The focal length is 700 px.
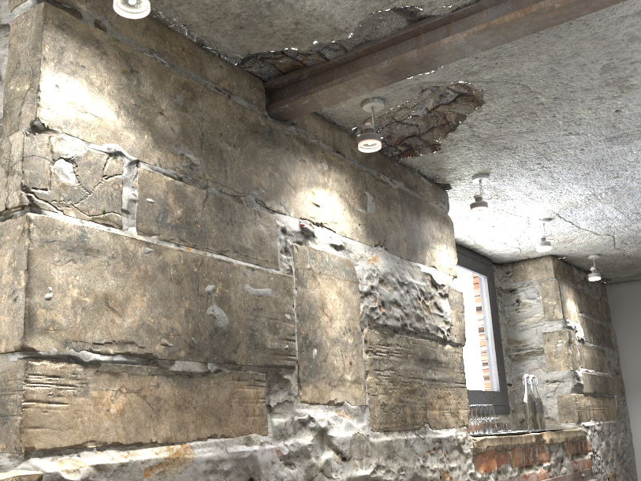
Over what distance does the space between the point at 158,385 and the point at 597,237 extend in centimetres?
327

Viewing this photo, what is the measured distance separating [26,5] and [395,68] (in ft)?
3.05

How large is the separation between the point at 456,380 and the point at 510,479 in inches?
23.8

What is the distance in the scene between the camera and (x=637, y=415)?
5242 mm

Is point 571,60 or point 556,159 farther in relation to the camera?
point 556,159

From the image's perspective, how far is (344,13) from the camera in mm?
1792

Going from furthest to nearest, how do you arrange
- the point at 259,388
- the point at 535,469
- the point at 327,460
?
the point at 535,469, the point at 327,460, the point at 259,388

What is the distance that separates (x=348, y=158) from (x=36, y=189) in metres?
1.27

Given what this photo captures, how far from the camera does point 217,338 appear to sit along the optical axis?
67.3 inches

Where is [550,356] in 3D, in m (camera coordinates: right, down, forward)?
(1.44, 0.73, 4.37)

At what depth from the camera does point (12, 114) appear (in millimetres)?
1460

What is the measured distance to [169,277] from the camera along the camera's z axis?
5.30 ft

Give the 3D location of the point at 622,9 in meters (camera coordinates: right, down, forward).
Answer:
(0.79, -0.61, 1.84)

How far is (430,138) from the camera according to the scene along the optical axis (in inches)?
103

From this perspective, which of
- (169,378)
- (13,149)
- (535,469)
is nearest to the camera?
(13,149)

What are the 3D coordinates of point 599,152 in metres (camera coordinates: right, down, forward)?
(1.12, -0.35, 2.81)

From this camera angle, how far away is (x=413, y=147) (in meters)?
2.69

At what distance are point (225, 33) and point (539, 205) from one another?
2.12 metres

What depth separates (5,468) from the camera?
1.25 metres

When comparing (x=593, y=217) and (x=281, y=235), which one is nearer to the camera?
(x=281, y=235)

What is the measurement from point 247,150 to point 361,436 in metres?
0.94

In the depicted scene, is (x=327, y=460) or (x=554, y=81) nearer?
(x=327, y=460)

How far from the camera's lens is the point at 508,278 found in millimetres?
4601
